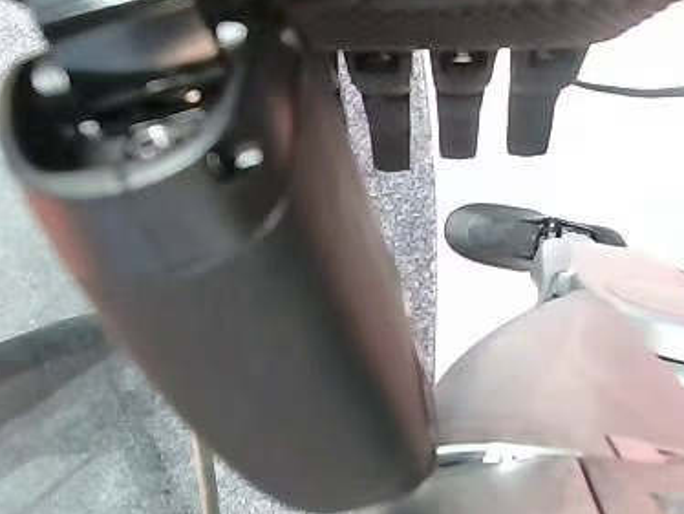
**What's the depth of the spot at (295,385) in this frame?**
7 centimetres

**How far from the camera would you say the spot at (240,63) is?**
6 centimetres

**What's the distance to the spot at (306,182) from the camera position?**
6 centimetres

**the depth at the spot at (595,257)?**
40 centimetres

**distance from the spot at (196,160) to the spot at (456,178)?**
56 centimetres

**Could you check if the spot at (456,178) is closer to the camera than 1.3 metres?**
yep

